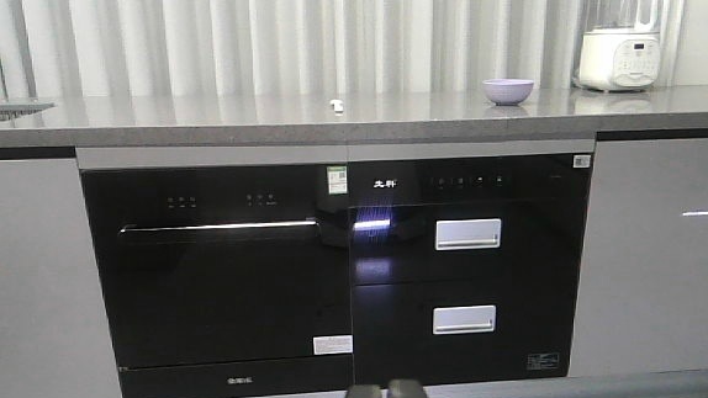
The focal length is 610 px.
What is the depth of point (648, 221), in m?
1.542
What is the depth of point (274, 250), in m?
1.459
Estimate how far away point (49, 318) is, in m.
1.453
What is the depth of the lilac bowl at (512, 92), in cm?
152.5
